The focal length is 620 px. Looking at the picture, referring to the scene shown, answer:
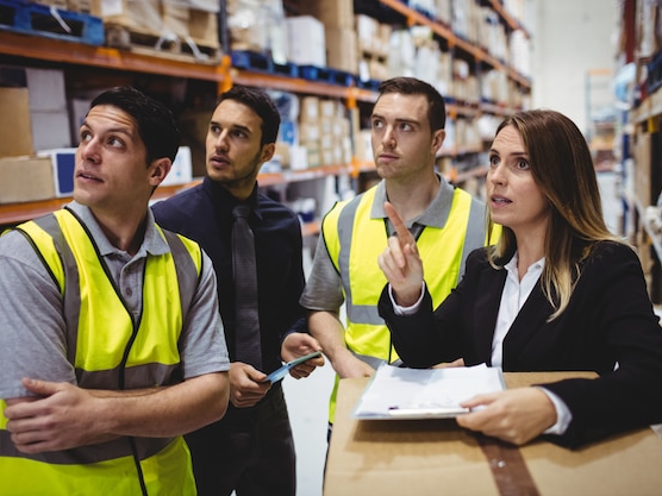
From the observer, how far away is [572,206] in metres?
1.55

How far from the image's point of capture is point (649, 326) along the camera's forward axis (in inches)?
51.4

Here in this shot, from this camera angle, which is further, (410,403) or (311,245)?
(311,245)

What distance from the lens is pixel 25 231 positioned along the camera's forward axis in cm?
140

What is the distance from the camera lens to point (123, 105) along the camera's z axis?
63.7 inches

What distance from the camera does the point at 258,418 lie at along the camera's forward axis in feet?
7.35

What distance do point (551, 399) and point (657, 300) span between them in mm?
3566

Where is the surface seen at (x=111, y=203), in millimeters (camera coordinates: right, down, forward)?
(-557, -112, 1574)

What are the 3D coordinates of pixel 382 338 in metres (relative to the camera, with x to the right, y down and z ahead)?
(0.18, 0.31, 2.12)

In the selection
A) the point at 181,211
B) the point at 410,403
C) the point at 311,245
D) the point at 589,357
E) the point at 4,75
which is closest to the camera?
the point at 410,403

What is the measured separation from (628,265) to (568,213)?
0.63 ft

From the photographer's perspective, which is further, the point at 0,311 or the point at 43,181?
the point at 43,181

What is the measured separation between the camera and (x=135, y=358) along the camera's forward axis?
57.5 inches

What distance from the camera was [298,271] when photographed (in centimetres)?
249

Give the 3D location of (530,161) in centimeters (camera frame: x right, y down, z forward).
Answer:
(49, -21, 153)

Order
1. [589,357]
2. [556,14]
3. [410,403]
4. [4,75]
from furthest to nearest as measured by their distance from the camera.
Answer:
1. [556,14]
2. [4,75]
3. [589,357]
4. [410,403]

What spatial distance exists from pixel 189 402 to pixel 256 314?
71 centimetres

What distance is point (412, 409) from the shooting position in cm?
115

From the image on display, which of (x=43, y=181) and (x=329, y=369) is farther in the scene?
(x=329, y=369)

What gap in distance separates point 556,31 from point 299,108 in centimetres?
1592

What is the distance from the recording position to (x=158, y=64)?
327 centimetres

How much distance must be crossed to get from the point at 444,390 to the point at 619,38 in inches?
369

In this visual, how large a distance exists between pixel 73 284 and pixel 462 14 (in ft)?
28.4
